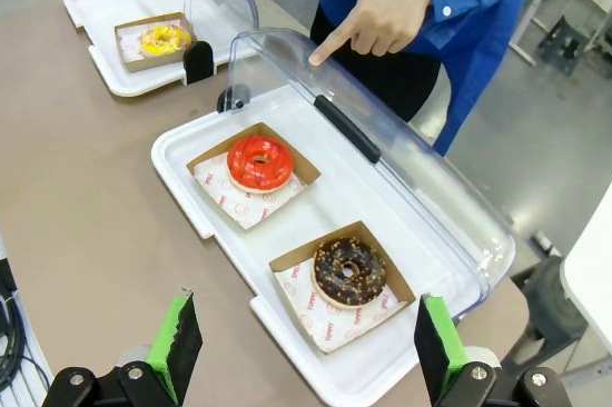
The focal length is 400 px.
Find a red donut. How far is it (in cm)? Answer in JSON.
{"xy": [259, 162], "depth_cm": 55.6}
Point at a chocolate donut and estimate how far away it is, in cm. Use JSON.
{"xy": [338, 257], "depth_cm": 49.0}
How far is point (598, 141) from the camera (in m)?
2.38
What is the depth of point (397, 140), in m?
0.41
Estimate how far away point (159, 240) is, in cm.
50.0
